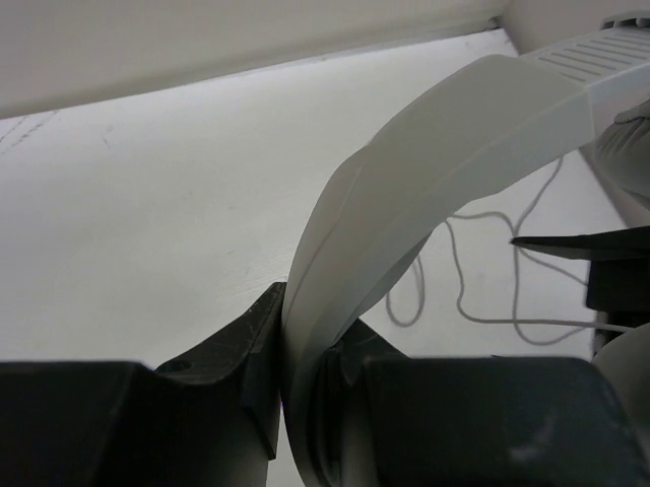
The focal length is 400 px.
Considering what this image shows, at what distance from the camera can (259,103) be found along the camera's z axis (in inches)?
24.63

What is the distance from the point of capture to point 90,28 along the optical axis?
1.539 ft

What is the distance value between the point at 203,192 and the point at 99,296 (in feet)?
0.62

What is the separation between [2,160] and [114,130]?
13.7cm

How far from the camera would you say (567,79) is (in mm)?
70

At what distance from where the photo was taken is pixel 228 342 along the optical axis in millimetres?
87

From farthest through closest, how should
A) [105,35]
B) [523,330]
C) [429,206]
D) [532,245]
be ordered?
[523,330] → [105,35] → [532,245] → [429,206]

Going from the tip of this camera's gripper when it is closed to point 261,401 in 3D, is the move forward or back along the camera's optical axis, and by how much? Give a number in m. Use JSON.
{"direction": "back", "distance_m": 0.075}

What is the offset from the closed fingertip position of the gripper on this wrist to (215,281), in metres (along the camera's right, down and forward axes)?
(-0.142, 0.026, 0.375)

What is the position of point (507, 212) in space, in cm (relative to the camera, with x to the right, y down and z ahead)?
(31.3, -6.4, 68.8)

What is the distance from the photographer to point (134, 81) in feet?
1.87

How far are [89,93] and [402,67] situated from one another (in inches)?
20.39

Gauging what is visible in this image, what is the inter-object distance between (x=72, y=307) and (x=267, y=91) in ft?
1.38

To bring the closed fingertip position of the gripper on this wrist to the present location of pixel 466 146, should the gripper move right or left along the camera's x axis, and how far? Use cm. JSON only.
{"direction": "right", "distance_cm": 3.0}

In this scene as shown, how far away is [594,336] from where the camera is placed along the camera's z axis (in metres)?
0.32

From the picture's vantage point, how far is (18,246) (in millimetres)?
476

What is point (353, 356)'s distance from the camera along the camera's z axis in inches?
3.12

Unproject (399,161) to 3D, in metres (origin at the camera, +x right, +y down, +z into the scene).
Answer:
(0.014, -0.018, 0.080)

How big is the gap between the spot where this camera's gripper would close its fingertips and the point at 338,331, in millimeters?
65

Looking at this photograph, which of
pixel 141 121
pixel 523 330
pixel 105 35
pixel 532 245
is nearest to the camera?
pixel 532 245

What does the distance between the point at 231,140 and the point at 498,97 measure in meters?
0.56

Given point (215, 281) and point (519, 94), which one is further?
point (215, 281)

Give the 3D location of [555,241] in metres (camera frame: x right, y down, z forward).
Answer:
(0.172, -0.006, 0.299)

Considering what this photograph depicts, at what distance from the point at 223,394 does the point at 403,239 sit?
4.2cm

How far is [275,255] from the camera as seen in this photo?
21.91 inches

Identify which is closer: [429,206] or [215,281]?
[429,206]

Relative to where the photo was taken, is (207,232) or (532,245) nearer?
(532,245)
